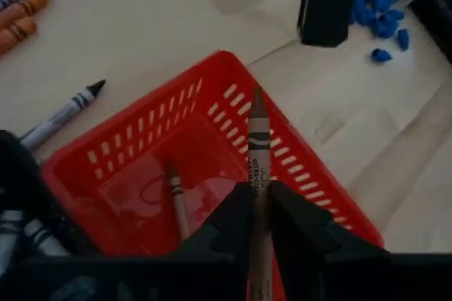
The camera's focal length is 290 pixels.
How much lateral travel brings the tool tip in line with the brown crayon @ (x=29, y=5) in cm? No need to be exact. Don't use digits. Fourteen centimetres to the left.
How far forward of the tool tip is the grey crayon @ (x=41, y=132), along the tool axis in cm? No need to be exact. Don't use digits. Six centimetres.
If the gripper moves 19 centimetres in the direction it points, is it still short of the red basket @ (x=183, y=124), or not? (yes/no) No.
What lateral correction lines the TCP up with the grey crayon @ (x=41, y=132) in cm? No need to be exact. Don't use digits. Twelve centimetres to the left.
The brown crayon @ (x=29, y=5): still ahead of the fingertips after they advance 7 centimetres in the direction they face? (yes/no) Yes.
can u tell if the red basket @ (x=183, y=124) is left or right of gripper Left.
